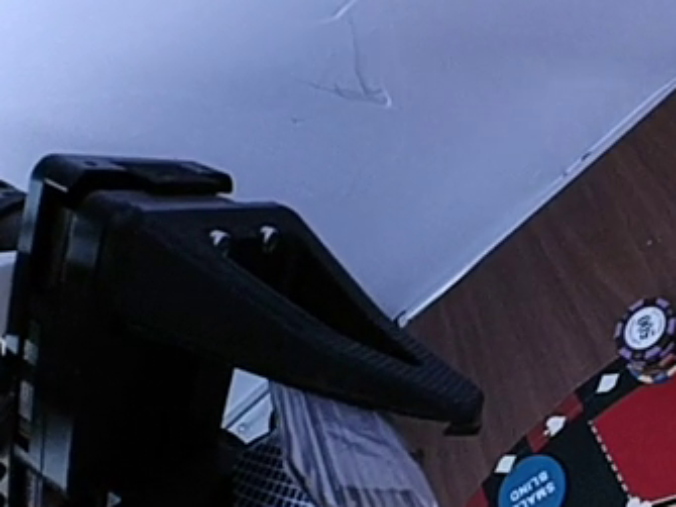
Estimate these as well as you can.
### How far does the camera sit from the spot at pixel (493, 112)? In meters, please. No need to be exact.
It's about 0.56 meters away.

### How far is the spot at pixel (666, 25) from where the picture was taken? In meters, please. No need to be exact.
0.52 meters, roughly.

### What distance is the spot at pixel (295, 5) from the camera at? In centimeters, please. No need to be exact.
It's 51 centimeters away.

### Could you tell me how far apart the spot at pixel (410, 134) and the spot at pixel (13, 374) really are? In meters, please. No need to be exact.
About 0.46 meters.

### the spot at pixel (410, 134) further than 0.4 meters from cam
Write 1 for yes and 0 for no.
1

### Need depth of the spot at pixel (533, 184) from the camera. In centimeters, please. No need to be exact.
60 centimeters.

